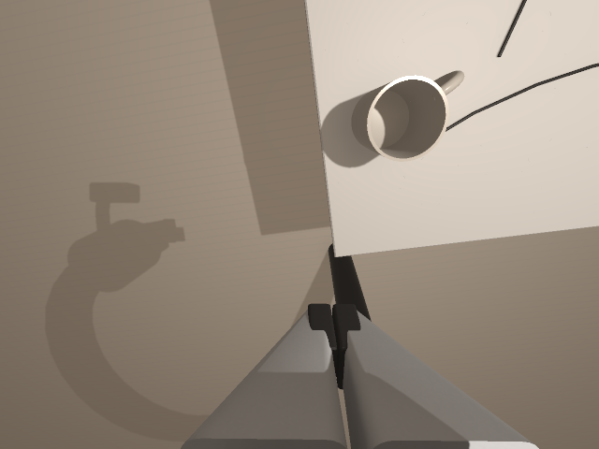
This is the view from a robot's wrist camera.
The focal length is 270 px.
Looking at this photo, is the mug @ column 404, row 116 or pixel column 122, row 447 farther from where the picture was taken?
pixel column 122, row 447
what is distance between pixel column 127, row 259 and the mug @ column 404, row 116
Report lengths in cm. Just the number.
128.9
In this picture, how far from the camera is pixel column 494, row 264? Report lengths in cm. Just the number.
115.8
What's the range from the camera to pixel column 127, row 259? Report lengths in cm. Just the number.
120.9
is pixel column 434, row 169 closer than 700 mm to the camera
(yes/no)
yes
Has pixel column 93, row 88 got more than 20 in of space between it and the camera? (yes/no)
yes
